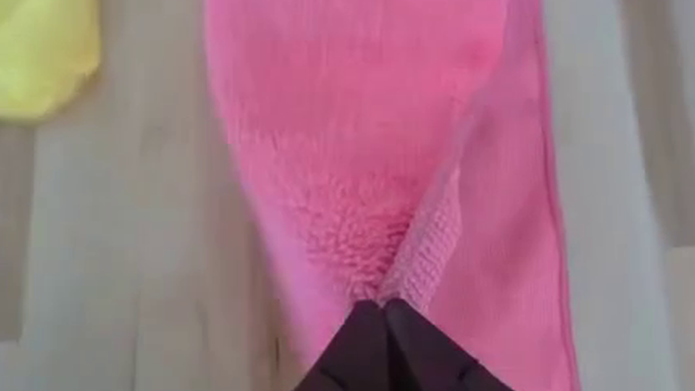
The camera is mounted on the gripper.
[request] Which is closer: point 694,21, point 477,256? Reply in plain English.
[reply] Going with point 477,256.
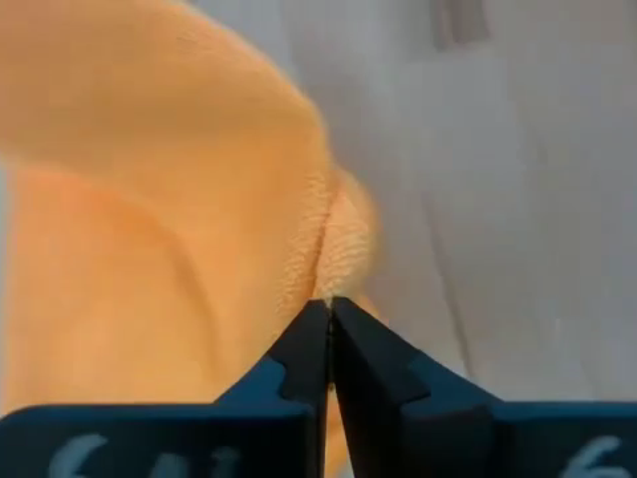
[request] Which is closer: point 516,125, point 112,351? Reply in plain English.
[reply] Going with point 516,125.
